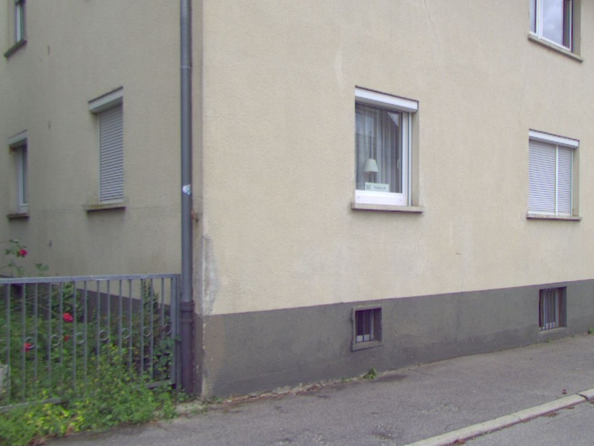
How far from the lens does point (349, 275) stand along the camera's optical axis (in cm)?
723

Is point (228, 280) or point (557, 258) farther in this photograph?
point (557, 258)

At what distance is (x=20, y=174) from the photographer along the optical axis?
1173 cm

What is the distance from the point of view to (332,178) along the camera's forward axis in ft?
23.1

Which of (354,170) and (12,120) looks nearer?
(354,170)

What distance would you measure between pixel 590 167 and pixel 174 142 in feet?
26.7

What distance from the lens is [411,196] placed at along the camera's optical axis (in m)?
8.10

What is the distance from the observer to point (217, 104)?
6.15m

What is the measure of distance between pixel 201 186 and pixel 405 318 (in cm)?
327

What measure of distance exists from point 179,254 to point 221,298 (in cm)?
68

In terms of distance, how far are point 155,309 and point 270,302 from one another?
4.23ft

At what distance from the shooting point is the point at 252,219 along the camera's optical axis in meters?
6.39

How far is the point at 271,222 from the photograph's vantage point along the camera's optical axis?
6545 mm

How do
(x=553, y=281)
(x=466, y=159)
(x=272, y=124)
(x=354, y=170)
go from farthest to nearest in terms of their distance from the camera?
1. (x=553, y=281)
2. (x=466, y=159)
3. (x=354, y=170)
4. (x=272, y=124)

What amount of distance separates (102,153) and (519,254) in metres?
6.44

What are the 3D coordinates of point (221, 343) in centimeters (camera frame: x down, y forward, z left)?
(116, 610, 74)

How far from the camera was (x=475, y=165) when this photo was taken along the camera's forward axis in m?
8.79

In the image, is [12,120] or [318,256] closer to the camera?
[318,256]

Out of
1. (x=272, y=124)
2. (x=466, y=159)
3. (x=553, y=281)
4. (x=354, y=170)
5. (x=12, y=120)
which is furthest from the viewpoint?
(x=12, y=120)

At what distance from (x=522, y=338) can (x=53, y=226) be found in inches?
299

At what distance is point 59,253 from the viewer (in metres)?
9.50

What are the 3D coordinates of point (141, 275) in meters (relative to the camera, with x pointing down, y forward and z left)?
(0.49, 6.00, 1.49)

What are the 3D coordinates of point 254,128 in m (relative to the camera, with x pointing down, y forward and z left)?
(-0.94, 6.41, 0.43)
